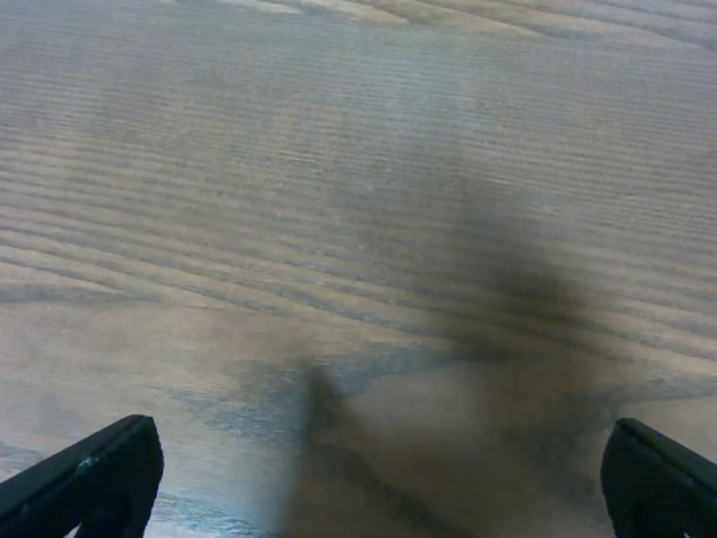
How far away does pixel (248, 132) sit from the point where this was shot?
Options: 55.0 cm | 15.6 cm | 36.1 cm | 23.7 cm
23.7 cm
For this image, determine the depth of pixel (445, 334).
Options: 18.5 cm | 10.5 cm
18.5 cm
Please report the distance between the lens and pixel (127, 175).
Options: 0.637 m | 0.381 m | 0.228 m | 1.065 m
0.228 m
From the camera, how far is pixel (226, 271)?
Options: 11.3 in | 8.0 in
8.0 in
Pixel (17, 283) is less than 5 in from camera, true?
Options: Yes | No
No
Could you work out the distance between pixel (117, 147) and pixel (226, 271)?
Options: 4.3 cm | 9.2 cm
9.2 cm
